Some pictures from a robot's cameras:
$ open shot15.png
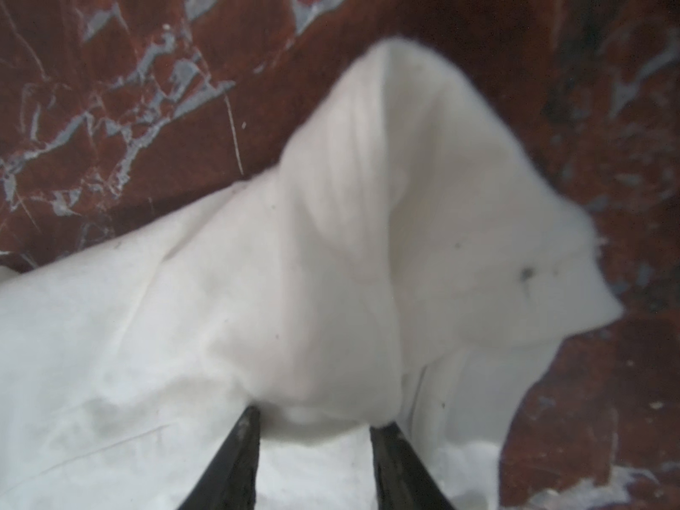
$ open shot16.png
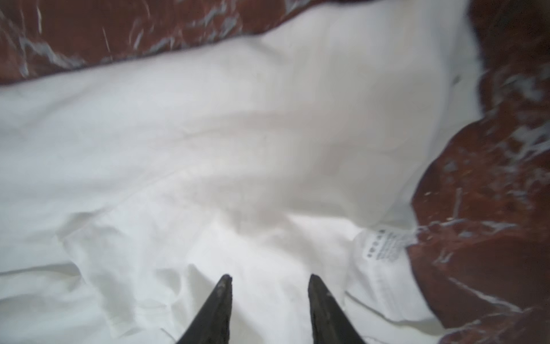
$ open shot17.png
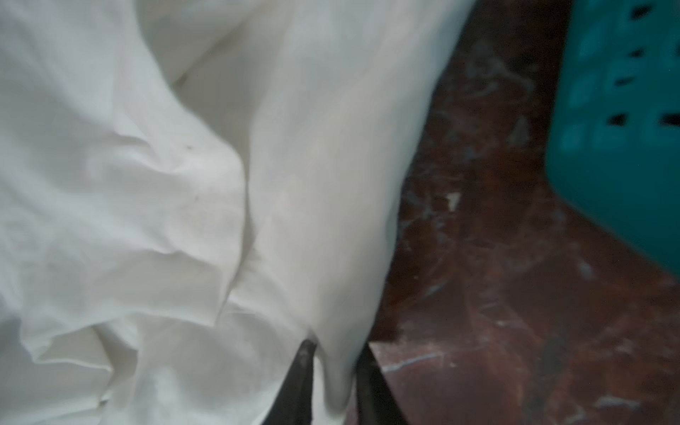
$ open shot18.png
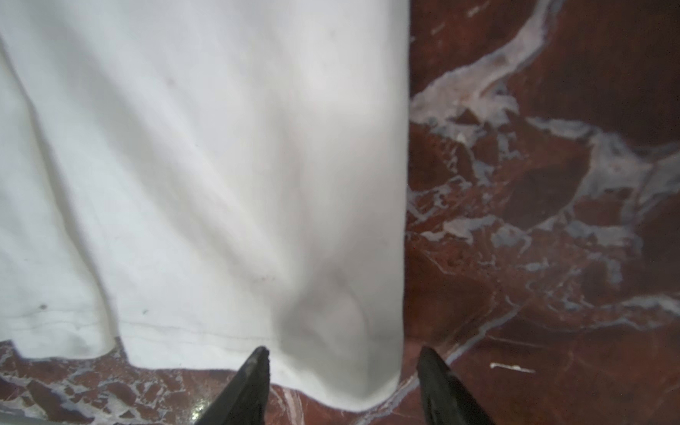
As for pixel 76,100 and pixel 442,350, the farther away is pixel 442,350.
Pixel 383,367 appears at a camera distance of 111 millimetres.
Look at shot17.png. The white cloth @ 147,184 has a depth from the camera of 89 millimetres.
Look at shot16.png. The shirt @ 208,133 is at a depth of 126 millimetres.
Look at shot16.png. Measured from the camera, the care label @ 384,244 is 138 millimetres away.
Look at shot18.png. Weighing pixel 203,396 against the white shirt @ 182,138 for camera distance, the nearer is the white shirt @ 182,138.
